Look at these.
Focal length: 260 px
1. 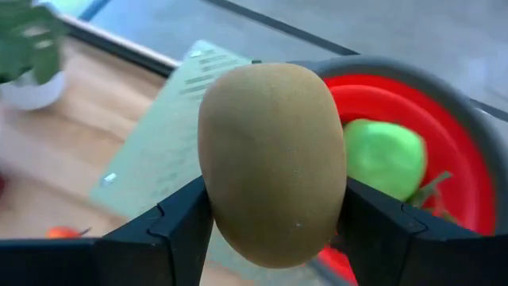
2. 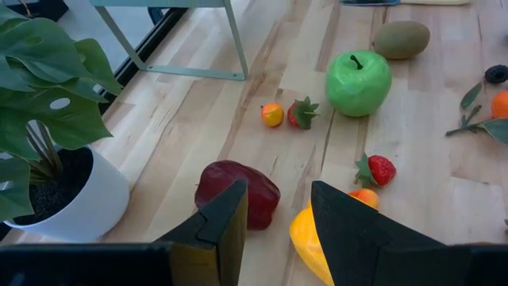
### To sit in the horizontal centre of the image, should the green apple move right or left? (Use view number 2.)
left

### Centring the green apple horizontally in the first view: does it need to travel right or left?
left

